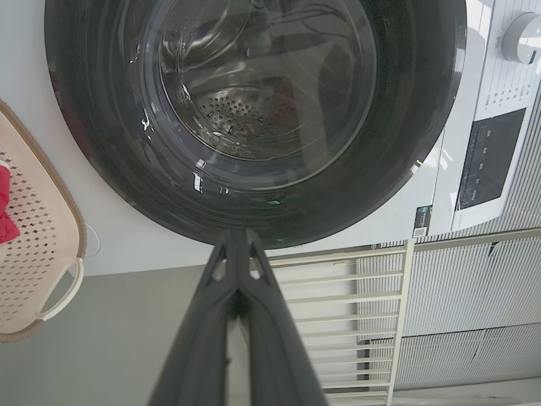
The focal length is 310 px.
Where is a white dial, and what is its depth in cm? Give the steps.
Location: (529, 35)
Edges: (523, 63), (533, 12)
Size in the image = √((533 - 523)² + (63 - 12)²) = 52 px
Actual size ≈ 5.4 cm
Depth = focal length · actual size / size in the image = 310 · 5.4 / 52 = 32.2 cm
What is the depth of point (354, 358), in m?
2.446
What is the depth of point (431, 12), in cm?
31.2
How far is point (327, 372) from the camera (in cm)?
254.7
